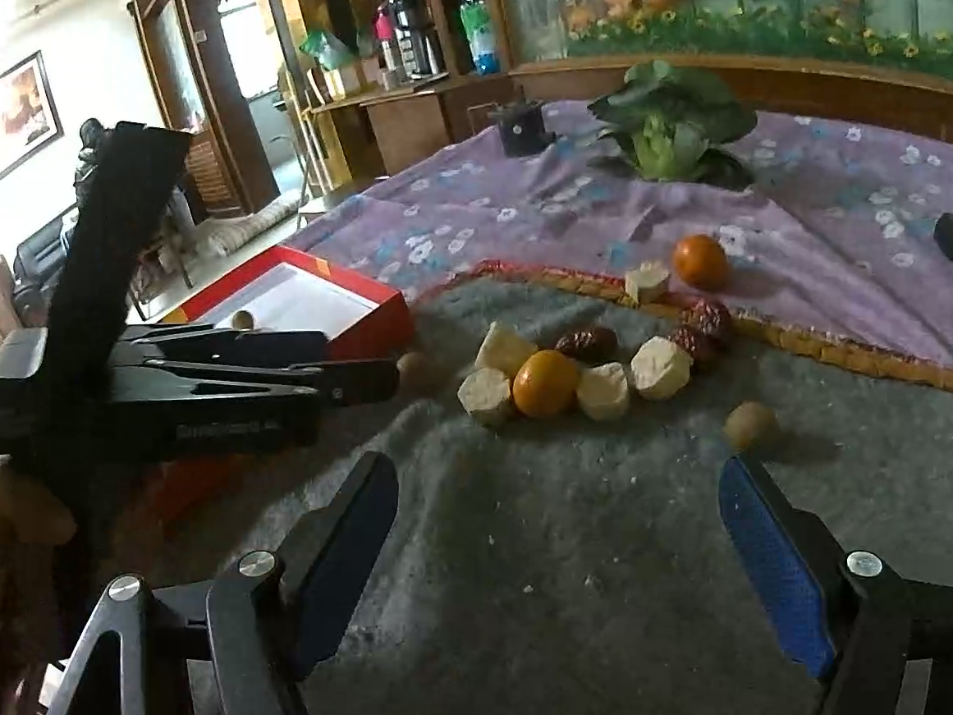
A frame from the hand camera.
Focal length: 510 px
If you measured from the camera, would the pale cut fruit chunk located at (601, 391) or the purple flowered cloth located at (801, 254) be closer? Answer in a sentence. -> Measured from the camera, the closer of the pale cut fruit chunk located at (601, 391) and the purple flowered cloth located at (801, 254) is the pale cut fruit chunk.
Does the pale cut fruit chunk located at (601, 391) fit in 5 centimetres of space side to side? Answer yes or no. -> yes
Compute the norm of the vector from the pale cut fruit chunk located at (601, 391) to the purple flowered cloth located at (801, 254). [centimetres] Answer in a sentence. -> The distance of the pale cut fruit chunk located at (601, 391) from the purple flowered cloth located at (801, 254) is about 17.1 centimetres.
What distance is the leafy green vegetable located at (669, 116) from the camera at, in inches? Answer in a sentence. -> The estimated depth of the leafy green vegetable located at (669, 116) from the camera is 16.2 inches.
